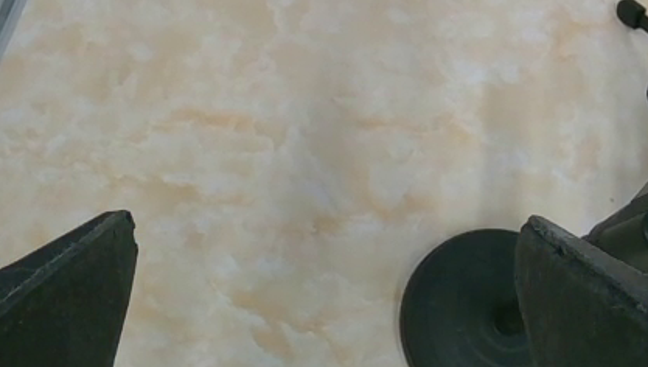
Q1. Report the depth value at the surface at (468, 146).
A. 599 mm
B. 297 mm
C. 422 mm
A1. C

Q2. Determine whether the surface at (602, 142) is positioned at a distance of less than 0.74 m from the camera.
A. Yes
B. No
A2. A

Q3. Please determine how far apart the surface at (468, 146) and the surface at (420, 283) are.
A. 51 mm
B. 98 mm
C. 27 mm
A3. B

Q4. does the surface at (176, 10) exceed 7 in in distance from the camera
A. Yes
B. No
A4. A

